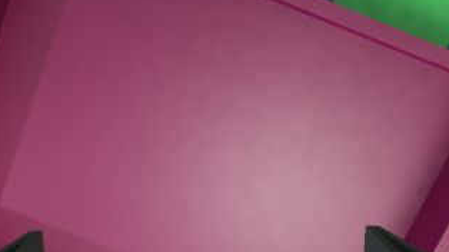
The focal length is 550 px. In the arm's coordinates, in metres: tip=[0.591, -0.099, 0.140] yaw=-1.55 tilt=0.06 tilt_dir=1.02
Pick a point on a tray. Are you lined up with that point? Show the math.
Tray: at (193, 155)
Going straight down, the gripper lands at: (211, 150)
Error right in the picture ≈ -0.009 m
Error up in the picture ≈ -0.003 m
Picture right, in the arm's axes = (cos(yaw), sin(yaw)) = (cos(-1.55), sin(-1.55)) = (0.021, -1.000)
Picture up, in the arm's axes = (-sin(yaw), cos(yaw)) = (1.000, 0.021)
Move = error right × picture right + error up × picture up = -0.009 × (0.021, -1.000) + (-0.003) × (1.000, 0.021) = (-0.003, 0.009) m
Target = tip + move = (0.591, -0.099) + (-0.003, 0.009) = (0.588, -0.090) m
Distance to move = √((-0.003)² + 0.009²) = 0.009 m
Lined up (within 0.02 m)? 0.009 < 0.02, so yes
